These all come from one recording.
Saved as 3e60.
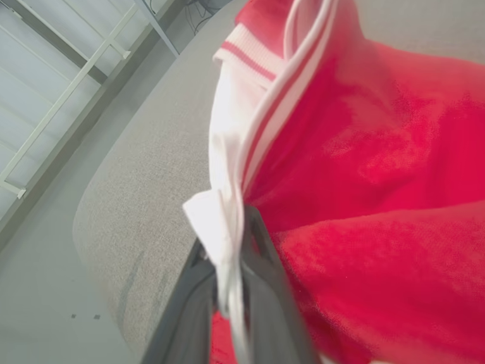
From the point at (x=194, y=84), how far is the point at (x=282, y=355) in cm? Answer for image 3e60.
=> About 38.8 cm
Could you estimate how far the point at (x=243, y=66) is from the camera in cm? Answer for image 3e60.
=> About 12.2 cm
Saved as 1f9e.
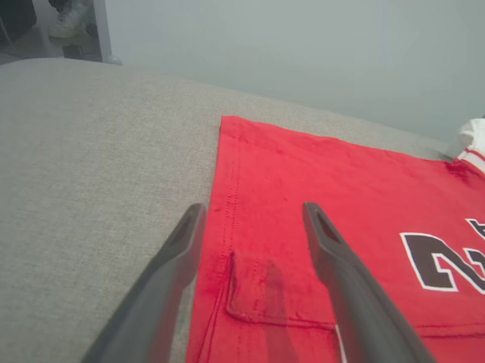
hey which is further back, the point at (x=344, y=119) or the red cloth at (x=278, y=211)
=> The point at (x=344, y=119)
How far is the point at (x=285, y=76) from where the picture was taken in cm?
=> About 60.8 cm
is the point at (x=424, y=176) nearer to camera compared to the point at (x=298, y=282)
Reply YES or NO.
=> NO
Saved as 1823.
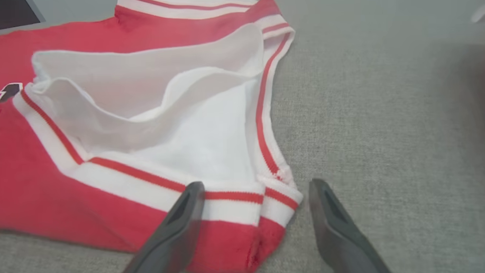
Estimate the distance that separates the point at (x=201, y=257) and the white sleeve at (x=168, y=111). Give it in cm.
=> About 7.3 cm
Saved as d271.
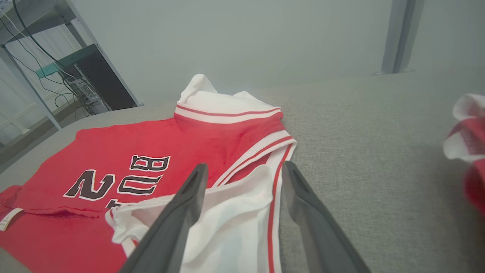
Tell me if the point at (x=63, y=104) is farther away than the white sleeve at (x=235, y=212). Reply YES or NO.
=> YES
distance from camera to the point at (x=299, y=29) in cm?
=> About 50.7 cm
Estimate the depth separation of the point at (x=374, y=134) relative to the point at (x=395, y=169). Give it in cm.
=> About 3.2 cm
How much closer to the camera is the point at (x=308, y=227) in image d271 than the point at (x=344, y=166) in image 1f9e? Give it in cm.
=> 15.8 cm
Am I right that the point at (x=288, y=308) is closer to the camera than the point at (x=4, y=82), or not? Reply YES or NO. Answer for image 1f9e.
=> YES
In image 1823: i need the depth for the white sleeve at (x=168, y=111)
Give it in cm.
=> About 13.4 cm
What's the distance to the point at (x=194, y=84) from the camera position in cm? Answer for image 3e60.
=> About 40.5 cm
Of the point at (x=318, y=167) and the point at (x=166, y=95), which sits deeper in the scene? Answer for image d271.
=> The point at (x=166, y=95)
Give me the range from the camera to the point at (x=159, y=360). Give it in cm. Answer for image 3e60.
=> About 5.7 cm
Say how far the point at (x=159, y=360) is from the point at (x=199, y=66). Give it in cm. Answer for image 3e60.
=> About 41.5 cm
